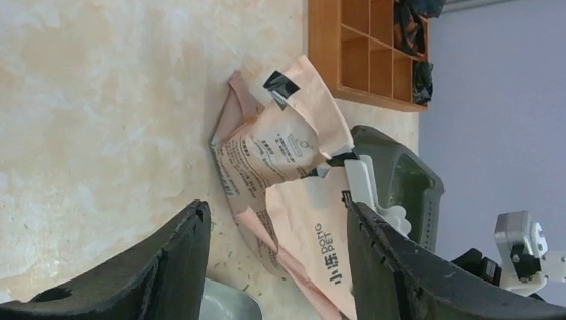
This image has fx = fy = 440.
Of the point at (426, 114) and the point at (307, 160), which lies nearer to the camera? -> point at (307, 160)
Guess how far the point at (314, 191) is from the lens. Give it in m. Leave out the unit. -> 0.422
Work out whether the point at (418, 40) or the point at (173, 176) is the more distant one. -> point at (418, 40)
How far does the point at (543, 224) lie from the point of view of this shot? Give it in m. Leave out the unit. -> 0.859
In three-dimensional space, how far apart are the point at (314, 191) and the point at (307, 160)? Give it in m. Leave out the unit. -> 0.032
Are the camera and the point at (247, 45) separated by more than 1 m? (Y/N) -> N
